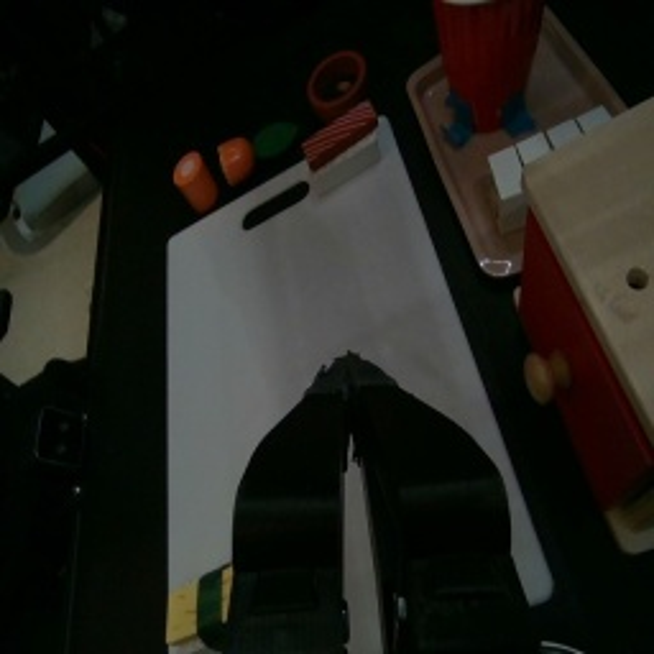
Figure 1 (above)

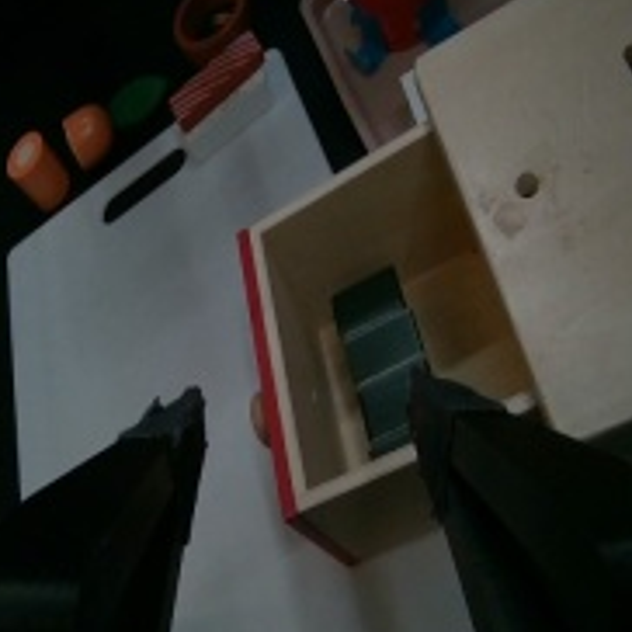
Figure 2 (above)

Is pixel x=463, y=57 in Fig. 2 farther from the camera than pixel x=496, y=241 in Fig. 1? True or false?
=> false
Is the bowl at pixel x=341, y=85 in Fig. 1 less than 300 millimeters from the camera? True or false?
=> false
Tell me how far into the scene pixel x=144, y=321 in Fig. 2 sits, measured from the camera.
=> 407 millimeters
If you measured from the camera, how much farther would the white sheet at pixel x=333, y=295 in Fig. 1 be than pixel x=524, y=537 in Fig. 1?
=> 125 millimeters
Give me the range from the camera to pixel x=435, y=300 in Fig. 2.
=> 330 millimeters
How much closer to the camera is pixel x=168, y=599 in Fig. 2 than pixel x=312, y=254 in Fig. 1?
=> 296 millimeters
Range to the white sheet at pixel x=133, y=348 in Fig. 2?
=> 400 millimeters
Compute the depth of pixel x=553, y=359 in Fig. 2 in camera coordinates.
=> 185 millimeters
